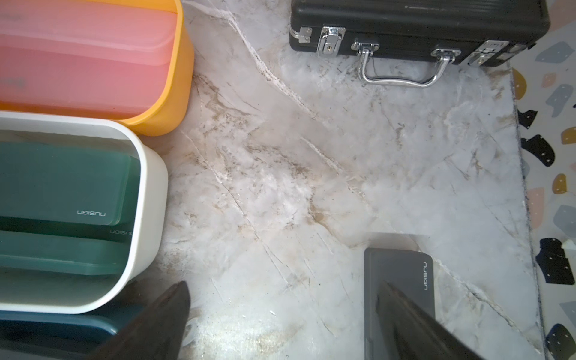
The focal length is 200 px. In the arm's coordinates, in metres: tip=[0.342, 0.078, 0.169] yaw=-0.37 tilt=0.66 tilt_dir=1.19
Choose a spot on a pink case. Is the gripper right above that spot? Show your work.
Pink case: at (97, 30)
Spot straight below the gripper: (283, 249)
Error right in the image ≈ -0.197 m
Error up in the image ≈ 0.212 m
Image right, in the arm's axes = (cos(yaw), sin(yaw)) = (cos(-0.37), sin(-0.37)) = (0.932, -0.362)
Image up, in the arm's axes = (-sin(yaw), cos(yaw)) = (0.362, 0.932)
Move = error right × image right + error up × image up = -0.197 × (0.932, -0.362) + 0.212 × (0.362, 0.932) = (-0.107, 0.269) m
Target = tip + move = (0.342, 0.078) + (-0.107, 0.269) = (0.235, 0.347) m
Length of the move = √((-0.107)² + 0.269²) = 0.289 m
Lined up (within 0.02 m)? 0.289 ≥ 0.02, so no
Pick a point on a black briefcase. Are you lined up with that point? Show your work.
Black briefcase: at (472, 33)
Spot straight below the gripper: (283, 249)
Error right in the image ≈ 0.219 m
Error up in the image ≈ 0.233 m
Image right, in the arm's axes = (cos(yaw), sin(yaw)) = (cos(-0.37), sin(-0.37)) = (0.932, -0.362)
Image up, in the arm's axes = (-sin(yaw), cos(yaw)) = (0.362, 0.932)
Move = error right × image right + error up × image up = 0.219 × (0.932, -0.362) + 0.233 × (0.362, 0.932) = (0.288, 0.138) m
Target = tip + move = (0.342, 0.078) + (0.288, 0.138) = (0.630, 0.216) m
Length of the move = √(0.288² + 0.138²) = 0.319 m
Lined up (within 0.02 m)? 0.319 ≥ 0.02, so no
